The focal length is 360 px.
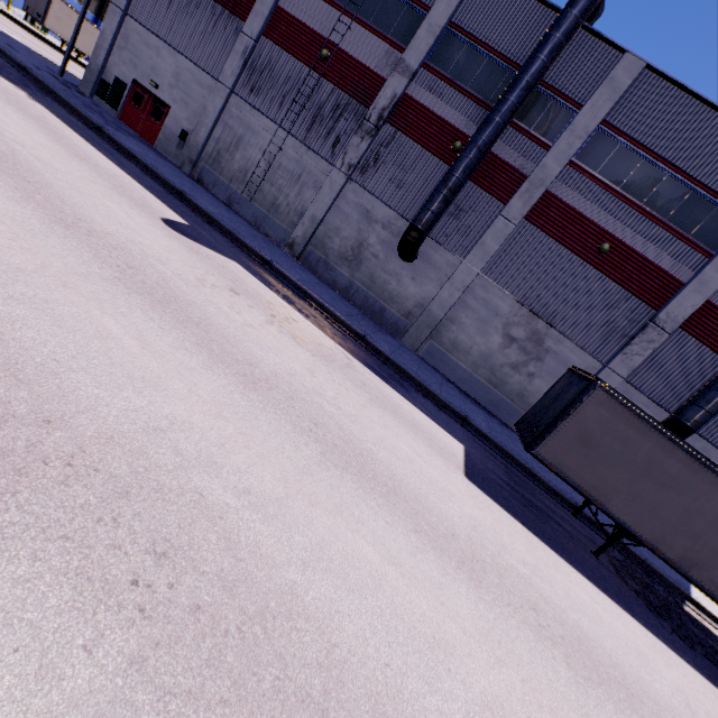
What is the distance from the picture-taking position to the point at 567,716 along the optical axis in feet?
15.3

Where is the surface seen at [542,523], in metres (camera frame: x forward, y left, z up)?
(10.09, -5.15, -4.62)

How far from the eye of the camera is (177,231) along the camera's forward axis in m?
11.3

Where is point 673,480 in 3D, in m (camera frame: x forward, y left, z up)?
(9.62, -8.44, -3.26)

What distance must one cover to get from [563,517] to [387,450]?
26.2 feet

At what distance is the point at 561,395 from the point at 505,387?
6470 mm

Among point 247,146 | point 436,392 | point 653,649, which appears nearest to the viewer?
point 653,649

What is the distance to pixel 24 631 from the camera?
2328 millimetres

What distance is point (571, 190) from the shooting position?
15.7 metres

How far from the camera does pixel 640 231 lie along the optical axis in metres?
15.3

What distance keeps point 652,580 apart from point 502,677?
11.7m

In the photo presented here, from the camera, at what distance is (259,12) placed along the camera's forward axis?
17844mm

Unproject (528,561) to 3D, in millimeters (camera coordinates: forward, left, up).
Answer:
(7625, -3610, -4301)

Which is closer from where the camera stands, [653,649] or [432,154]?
[653,649]

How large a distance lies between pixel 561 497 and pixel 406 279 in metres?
11.5

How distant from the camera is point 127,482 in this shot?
11.7 ft

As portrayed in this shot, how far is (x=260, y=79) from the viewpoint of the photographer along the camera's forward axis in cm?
1850

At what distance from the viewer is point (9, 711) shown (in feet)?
6.69

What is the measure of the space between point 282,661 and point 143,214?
11615mm

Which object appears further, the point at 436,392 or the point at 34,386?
the point at 436,392

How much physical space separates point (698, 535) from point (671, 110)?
15934mm

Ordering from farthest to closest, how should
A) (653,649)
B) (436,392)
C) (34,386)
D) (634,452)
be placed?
(436,392) > (634,452) > (653,649) > (34,386)

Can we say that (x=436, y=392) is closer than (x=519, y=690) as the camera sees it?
No
